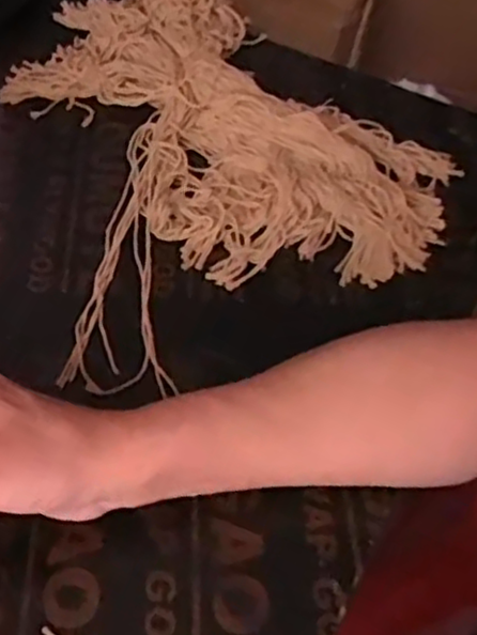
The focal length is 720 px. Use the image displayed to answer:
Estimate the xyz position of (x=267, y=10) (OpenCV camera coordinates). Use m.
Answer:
(0.057, -0.648, 1.474)

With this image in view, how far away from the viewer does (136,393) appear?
419 millimetres

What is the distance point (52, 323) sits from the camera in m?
0.44

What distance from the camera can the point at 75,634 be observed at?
0.34 metres

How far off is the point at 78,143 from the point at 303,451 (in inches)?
12.43

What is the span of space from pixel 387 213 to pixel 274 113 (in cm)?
11.4

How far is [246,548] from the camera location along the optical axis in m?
0.38

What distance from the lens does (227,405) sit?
34.0 cm

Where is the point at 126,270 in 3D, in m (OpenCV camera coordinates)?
(-0.076, -0.032, 0.467)

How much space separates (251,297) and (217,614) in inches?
7.59

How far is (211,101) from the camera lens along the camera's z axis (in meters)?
0.55

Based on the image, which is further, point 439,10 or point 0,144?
point 439,10

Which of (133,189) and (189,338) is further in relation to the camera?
(133,189)

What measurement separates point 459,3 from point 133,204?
2.537 feet

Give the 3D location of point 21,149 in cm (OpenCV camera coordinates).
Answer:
(-16.7, -13.0, 52.4)

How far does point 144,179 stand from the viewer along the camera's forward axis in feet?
1.70

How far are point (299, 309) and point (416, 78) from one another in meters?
0.93

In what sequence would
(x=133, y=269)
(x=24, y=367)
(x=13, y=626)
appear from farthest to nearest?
(x=133, y=269) → (x=24, y=367) → (x=13, y=626)

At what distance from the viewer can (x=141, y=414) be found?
1.083 feet

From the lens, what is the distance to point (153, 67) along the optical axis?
0.58m

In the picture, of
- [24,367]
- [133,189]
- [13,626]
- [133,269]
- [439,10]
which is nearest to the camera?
[13,626]

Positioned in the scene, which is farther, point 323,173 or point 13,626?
point 323,173

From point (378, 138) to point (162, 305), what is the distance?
0.744ft
